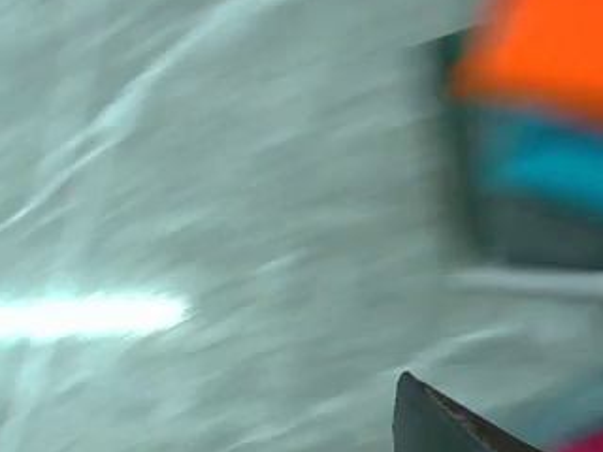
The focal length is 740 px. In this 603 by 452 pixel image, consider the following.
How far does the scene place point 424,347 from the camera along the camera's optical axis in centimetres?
32.0

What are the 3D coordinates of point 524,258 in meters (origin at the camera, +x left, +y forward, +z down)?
(-0.081, 0.282, 0.013)

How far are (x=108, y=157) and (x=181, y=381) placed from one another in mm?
111

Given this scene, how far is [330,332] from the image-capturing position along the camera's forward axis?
0.324 m

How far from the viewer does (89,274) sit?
13.22 inches

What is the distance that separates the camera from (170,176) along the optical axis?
0.342 metres

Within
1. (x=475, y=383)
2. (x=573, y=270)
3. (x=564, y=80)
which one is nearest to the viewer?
(x=564, y=80)

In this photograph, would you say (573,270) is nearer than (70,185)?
Yes

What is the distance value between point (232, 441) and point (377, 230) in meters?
0.112

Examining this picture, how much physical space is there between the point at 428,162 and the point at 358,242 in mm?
46

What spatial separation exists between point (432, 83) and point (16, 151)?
196mm

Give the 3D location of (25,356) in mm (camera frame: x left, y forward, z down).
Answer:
(129, 330, 61)

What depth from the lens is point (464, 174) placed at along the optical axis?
32.7 cm

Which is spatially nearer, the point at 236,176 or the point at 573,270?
the point at 573,270

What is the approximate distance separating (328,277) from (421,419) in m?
0.200

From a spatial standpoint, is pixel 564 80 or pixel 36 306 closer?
pixel 564 80

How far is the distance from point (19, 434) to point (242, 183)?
0.155 meters

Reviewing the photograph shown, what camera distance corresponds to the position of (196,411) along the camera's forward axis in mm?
321

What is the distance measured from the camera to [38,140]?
0.350 metres

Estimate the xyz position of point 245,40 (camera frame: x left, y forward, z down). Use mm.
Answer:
(26, 351, -85)

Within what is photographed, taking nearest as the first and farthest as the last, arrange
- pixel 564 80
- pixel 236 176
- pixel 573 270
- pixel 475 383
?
pixel 564 80
pixel 573 270
pixel 475 383
pixel 236 176

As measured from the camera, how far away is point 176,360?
1.068ft

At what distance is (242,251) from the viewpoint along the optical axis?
33.3 centimetres
